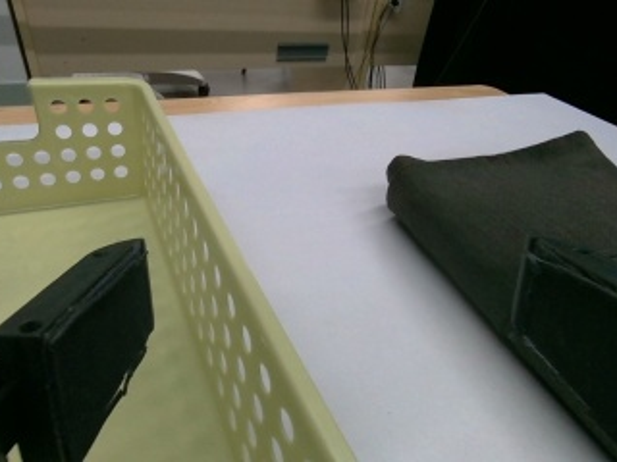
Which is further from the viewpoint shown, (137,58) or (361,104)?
(137,58)

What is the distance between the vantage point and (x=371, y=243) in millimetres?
297

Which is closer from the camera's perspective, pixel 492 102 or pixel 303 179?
pixel 303 179

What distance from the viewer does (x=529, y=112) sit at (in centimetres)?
57.8

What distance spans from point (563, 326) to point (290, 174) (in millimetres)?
292

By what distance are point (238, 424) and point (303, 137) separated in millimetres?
312

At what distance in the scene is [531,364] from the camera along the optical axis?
22.3 centimetres

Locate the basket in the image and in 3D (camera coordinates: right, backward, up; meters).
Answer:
(197, 268), at (-0.049, -0.181, -0.016)

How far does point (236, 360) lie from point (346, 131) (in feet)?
1.115

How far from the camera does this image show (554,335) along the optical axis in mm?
83

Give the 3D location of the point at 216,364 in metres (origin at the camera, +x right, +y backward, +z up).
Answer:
(-0.038, -0.171, -0.055)

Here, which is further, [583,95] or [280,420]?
[583,95]

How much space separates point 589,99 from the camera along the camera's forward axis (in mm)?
1198

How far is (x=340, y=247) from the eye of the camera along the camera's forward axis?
0.289m

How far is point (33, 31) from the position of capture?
114.7 cm

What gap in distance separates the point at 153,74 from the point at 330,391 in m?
2.063

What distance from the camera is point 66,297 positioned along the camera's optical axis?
2.72 inches

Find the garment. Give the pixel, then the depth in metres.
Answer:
(544, 222), 0.280 metres

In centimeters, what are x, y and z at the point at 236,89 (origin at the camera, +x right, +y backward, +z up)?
(-38.1, -217.5, 74.3)
